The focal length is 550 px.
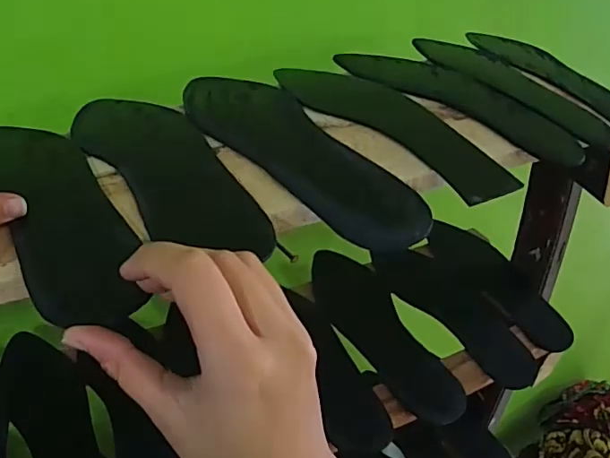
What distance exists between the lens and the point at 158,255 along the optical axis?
19.4 centimetres

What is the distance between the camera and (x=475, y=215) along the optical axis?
2.180 ft

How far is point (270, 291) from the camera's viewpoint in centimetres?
20.6

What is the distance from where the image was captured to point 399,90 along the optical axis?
41.4 centimetres

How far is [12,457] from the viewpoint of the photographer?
0.378 meters

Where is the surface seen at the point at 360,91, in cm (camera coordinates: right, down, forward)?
(4.6, -10.2, 41.1)

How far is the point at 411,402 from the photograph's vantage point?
1.510ft

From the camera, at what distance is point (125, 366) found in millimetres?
205

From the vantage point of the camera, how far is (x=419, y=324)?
21.26 inches

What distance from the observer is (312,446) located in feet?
0.682
